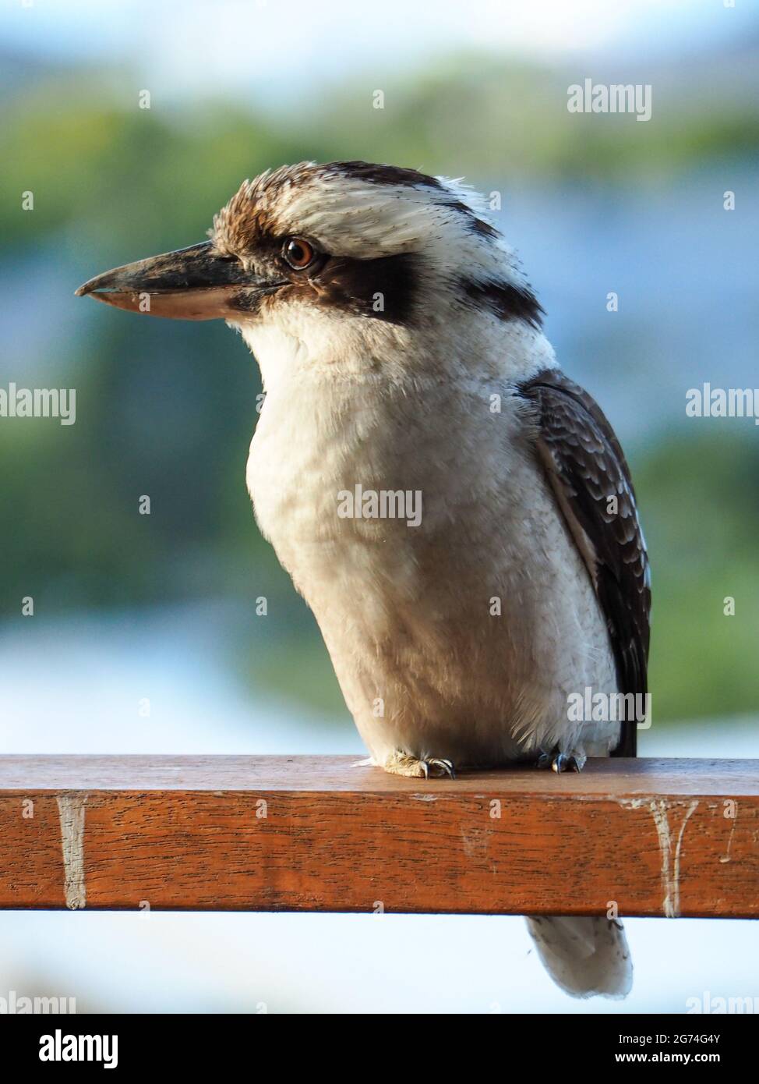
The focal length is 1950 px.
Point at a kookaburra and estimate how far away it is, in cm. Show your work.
Location: (441, 441)
Endpoints: (291, 168), (629, 987)
Apparent span = sqrt((629 - 291)^2 + (987 - 168)^2) = 886 px
Actual span: about 34.0 cm
Depth = focal length * actual span / apparent span = 1950 * 34.0 / 886 = 74.8 cm
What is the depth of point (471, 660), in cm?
75.6
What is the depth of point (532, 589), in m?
0.75
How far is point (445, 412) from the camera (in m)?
0.74
